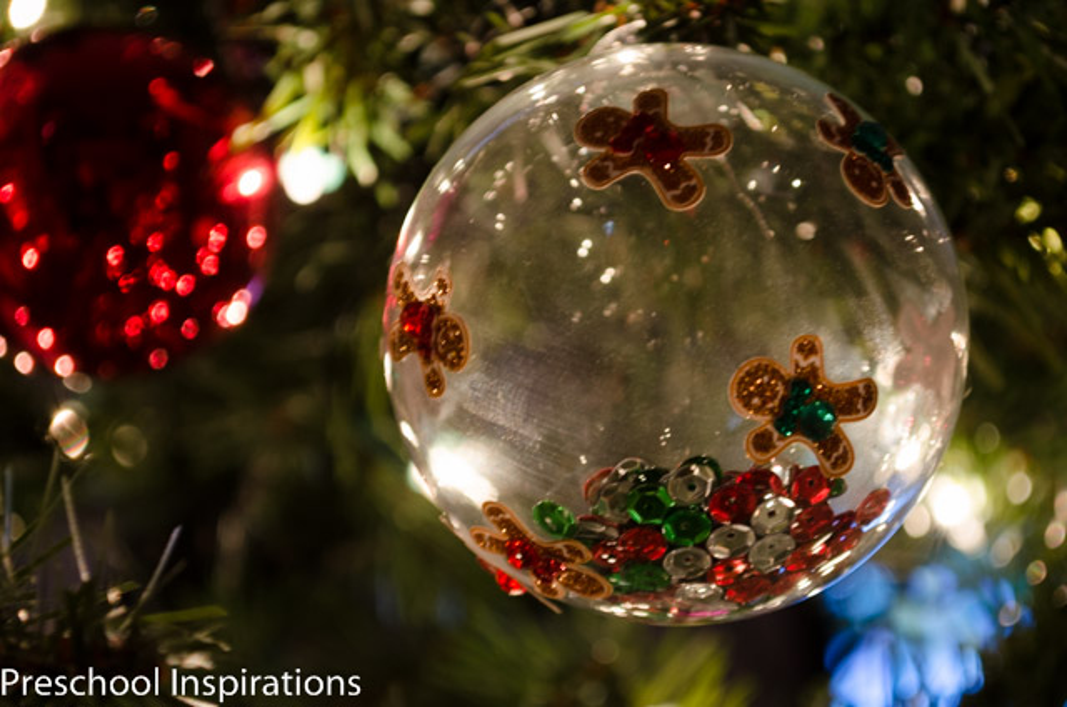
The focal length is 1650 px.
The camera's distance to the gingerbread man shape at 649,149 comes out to twenty-three centimetres.
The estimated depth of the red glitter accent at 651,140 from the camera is twenty-three centimetres.
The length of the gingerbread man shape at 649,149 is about two centimetres.
